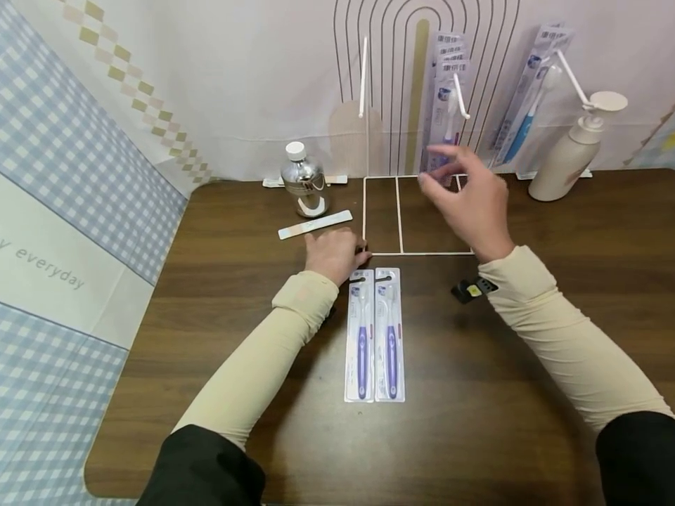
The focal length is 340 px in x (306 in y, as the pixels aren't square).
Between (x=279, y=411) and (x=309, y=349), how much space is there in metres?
0.099

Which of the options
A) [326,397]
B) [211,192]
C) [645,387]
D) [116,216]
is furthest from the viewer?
[211,192]

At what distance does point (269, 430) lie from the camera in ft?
1.500

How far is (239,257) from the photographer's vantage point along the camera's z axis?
2.056 ft

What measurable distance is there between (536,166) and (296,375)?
2.024ft

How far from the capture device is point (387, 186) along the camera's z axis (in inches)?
26.69

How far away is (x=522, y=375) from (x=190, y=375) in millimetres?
482

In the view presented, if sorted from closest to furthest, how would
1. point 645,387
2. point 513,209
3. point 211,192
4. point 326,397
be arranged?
point 645,387 < point 326,397 < point 513,209 < point 211,192

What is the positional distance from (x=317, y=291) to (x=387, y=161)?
363 mm

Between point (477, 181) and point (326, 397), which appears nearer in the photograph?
point (477, 181)

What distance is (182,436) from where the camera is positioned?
32.2cm

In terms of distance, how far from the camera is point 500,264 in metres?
0.354

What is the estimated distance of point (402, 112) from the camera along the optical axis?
56.7cm

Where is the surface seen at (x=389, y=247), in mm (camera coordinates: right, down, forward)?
(93, -11, 597)

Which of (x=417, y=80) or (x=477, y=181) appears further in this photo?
(x=417, y=80)

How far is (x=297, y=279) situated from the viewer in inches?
18.02

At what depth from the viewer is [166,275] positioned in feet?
2.060

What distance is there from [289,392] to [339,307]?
0.512ft

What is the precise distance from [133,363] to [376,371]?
375mm

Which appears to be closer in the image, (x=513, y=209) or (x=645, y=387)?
(x=645, y=387)

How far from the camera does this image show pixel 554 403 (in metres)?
0.436

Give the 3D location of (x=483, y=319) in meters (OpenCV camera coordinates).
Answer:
(0.224, 0.113, 0.503)

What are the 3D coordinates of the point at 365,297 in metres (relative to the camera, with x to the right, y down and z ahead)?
(0.046, 0.080, 0.546)
